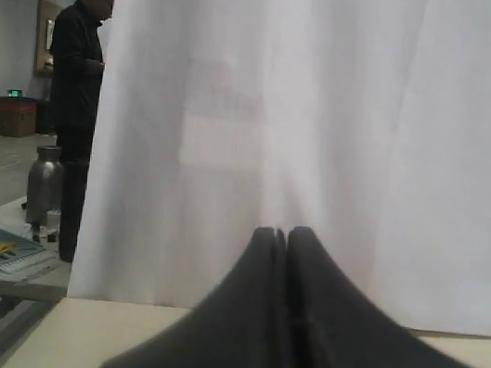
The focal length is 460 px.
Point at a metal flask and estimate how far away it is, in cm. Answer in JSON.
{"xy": [44, 181], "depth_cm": 88.2}
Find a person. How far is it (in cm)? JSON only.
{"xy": [81, 96], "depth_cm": 210.7}
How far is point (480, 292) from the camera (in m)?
0.679
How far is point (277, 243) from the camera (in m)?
0.104
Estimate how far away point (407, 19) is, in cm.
63.0
